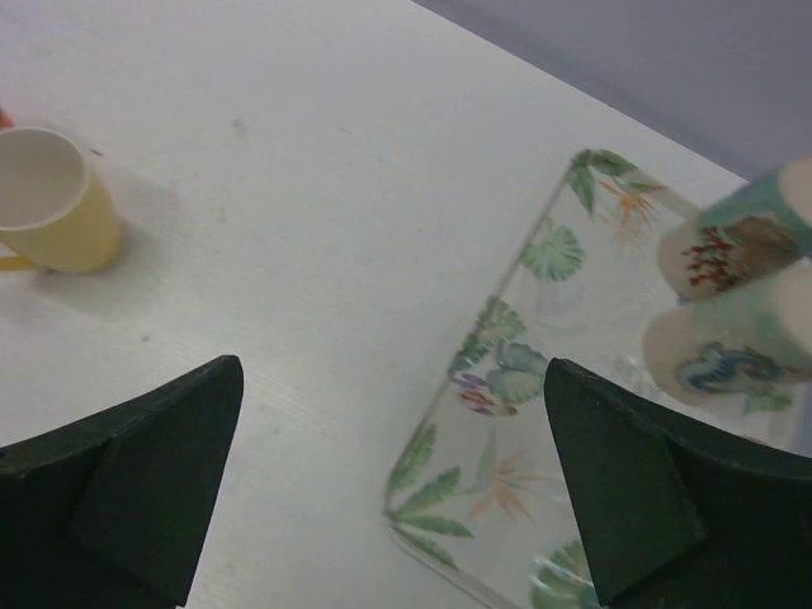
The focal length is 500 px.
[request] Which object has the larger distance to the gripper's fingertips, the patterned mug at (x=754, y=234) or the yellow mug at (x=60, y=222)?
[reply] The patterned mug
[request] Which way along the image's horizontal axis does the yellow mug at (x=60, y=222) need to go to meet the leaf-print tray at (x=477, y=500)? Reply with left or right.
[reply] Right
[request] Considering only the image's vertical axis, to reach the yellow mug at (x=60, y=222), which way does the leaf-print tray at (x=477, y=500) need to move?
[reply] Up
